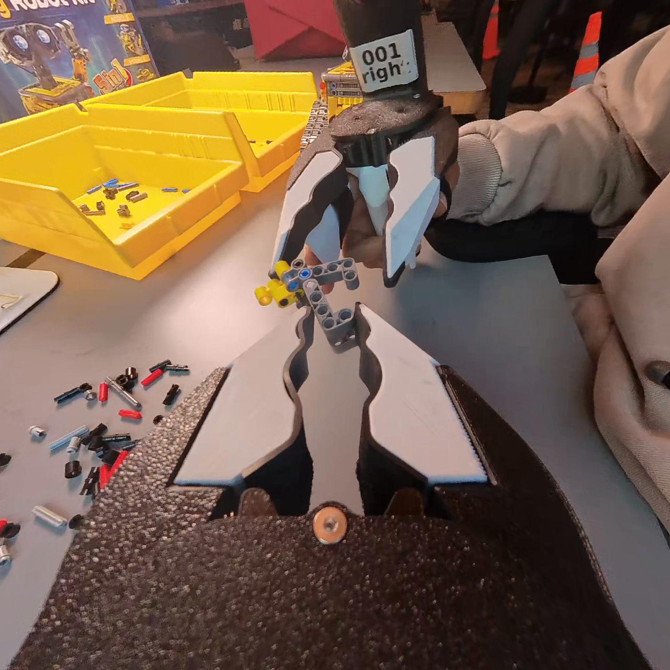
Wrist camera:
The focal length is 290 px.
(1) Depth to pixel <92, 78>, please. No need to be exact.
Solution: I'd estimate 47 cm.
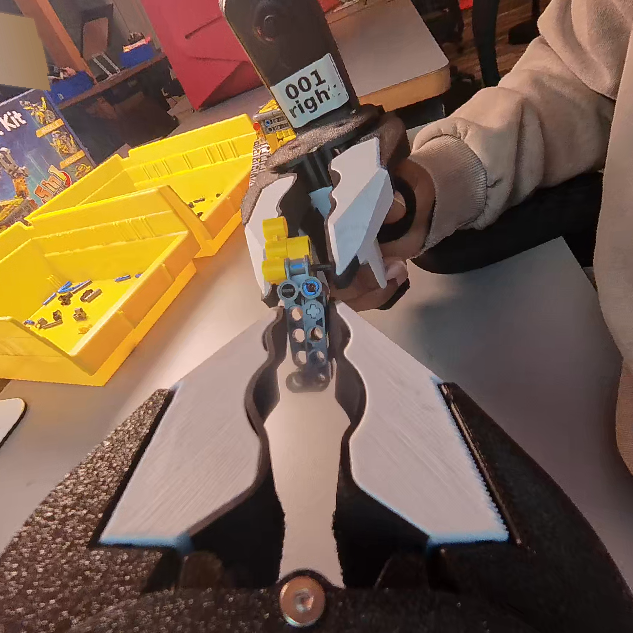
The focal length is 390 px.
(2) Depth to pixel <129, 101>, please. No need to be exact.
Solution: I'd estimate 276 cm.
